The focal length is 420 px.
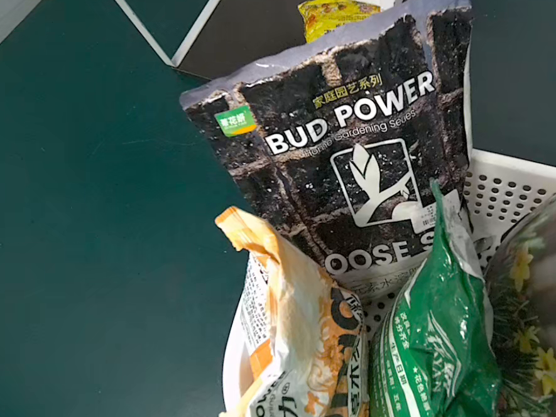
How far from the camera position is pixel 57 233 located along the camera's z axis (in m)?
0.509

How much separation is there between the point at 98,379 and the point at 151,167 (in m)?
0.203

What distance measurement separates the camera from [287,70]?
0.237m

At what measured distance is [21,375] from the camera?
0.454 m

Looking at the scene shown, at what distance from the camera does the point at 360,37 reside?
0.762ft

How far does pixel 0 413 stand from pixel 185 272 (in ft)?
0.620

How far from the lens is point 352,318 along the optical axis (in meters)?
0.257

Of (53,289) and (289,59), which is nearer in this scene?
(289,59)

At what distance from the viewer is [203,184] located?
480 mm

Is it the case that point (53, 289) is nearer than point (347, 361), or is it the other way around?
point (347, 361)

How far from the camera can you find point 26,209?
53.3 centimetres

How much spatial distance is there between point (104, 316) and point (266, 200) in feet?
0.810

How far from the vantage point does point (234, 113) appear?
24.9cm

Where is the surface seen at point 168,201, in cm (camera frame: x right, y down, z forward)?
(-10.7, -0.7, 48.4)

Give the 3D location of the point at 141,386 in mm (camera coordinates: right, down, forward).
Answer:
(-114, 147, 414)

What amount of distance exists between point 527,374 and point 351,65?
18.3 centimetres

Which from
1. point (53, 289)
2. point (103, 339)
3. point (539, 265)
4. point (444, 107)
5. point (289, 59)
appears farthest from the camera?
point (53, 289)

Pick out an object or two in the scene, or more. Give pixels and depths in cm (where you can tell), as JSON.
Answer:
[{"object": "orange-and-white bag", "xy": [285, 363], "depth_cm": 20.6}, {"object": "green desk", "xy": [25, 232], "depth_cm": 52.0}, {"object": "yellow bag", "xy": [328, 17]}, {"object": "black BUD POWER bag", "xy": [352, 147], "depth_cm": 26.7}, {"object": "crumpled green bag", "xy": [437, 363]}, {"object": "white perforated basket", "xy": [505, 196], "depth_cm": 32.0}]
